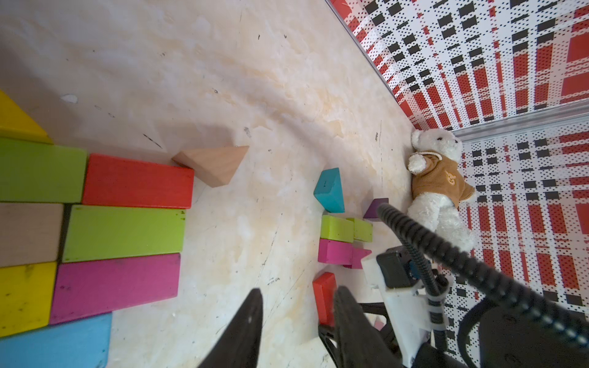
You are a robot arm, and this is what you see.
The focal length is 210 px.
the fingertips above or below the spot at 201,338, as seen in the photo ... above
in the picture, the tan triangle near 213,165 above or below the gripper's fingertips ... above
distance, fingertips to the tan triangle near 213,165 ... 4 inches
